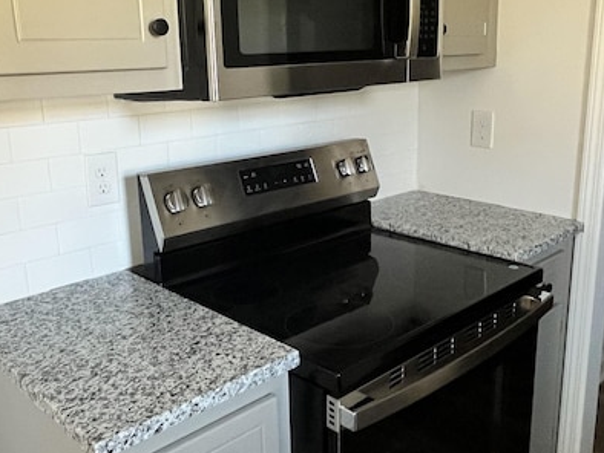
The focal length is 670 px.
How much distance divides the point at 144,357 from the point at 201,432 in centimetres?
17

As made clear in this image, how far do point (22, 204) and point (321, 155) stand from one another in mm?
811

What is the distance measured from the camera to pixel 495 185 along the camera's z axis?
211 centimetres

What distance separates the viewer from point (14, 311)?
1.40m

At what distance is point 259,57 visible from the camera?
1.33 meters

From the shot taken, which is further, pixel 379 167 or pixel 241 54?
pixel 379 167

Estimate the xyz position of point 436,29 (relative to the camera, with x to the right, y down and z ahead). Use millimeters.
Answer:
(334, -490, 1639)

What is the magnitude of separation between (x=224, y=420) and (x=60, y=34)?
0.71m

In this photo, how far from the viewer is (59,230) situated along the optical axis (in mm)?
1486

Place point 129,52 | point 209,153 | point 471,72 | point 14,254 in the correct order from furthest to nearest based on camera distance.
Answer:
point 471,72, point 209,153, point 14,254, point 129,52

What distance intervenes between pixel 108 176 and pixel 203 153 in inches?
10.4

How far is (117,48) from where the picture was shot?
3.90ft

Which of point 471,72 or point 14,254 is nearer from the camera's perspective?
point 14,254

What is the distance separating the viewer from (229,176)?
1664 mm

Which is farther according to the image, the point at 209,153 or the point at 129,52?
the point at 209,153

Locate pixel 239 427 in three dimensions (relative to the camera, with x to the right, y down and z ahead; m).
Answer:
(-0.11, 0.35, 1.18)

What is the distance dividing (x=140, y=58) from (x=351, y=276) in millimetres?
736

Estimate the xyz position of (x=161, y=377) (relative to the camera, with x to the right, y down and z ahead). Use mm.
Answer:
(-233, 251, 1132)

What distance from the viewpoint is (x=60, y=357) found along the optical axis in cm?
121

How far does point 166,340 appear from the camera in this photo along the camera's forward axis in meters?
1.26

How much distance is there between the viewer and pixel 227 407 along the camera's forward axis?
1157 mm

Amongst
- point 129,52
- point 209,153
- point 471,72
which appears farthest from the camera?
point 471,72

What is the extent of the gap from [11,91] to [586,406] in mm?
1860
